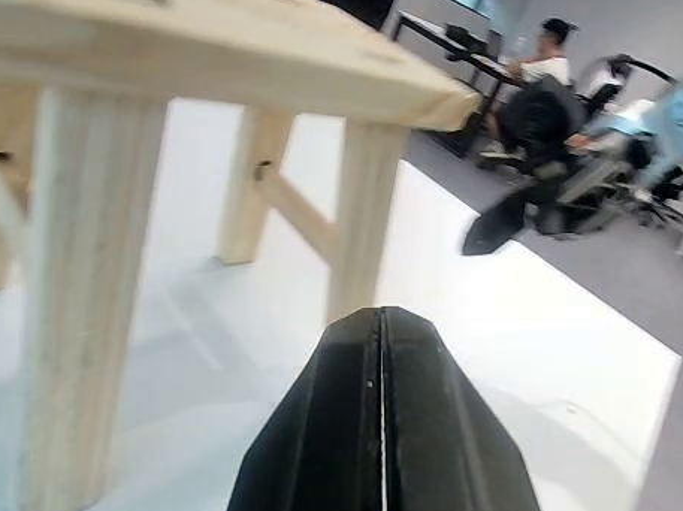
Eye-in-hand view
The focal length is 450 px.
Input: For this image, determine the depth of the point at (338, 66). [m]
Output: 0.190 m
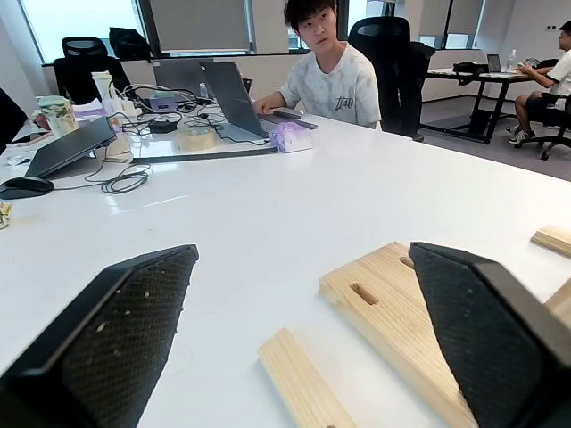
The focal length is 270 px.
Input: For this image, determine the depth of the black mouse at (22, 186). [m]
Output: 0.559 m
